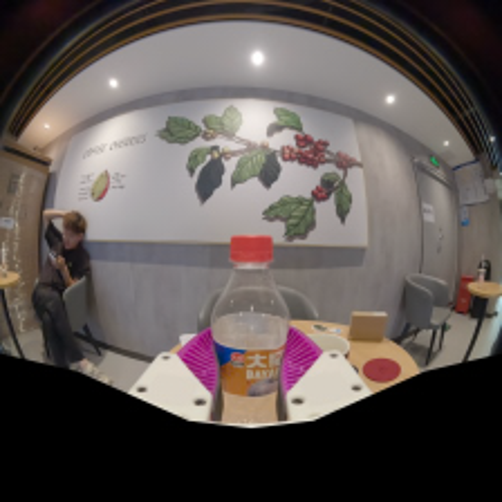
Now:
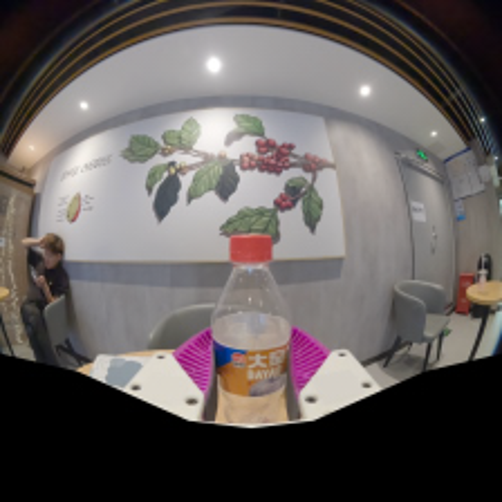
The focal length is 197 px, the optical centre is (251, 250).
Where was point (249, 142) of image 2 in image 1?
[289, 135]
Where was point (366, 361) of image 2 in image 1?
hidden
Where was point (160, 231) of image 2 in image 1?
[202, 213]
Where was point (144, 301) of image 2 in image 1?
[180, 281]
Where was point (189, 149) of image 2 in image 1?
[232, 135]
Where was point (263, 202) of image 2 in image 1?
[302, 192]
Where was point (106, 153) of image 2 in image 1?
[139, 132]
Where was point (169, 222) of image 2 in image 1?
[212, 204]
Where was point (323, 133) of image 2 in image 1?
[352, 134]
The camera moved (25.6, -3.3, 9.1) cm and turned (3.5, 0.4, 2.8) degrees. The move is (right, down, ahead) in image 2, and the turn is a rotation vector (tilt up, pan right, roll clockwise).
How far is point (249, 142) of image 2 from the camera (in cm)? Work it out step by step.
Same point in image 1: (289, 135)
Lens distortion: too large to triangulate
Depth ≈ 127.4 cm
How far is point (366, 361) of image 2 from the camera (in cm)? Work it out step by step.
Same point in image 1: hidden, so can't triangulate
Depth ≈ 135.0 cm
